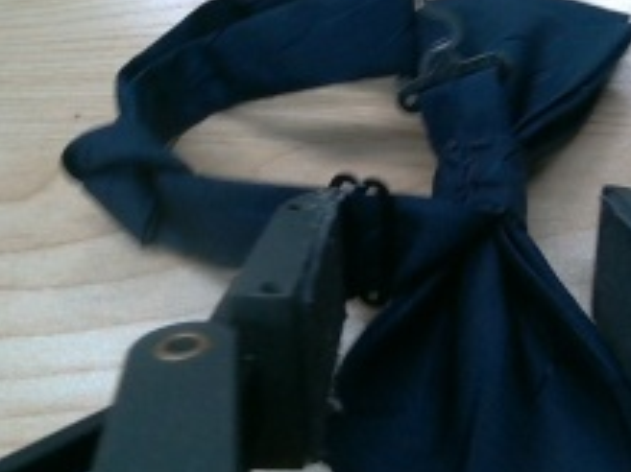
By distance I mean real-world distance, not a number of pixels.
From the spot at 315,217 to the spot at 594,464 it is 2.0 inches.
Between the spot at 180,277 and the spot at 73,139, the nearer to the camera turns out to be the spot at 180,277.
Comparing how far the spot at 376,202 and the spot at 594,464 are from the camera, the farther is the spot at 376,202.
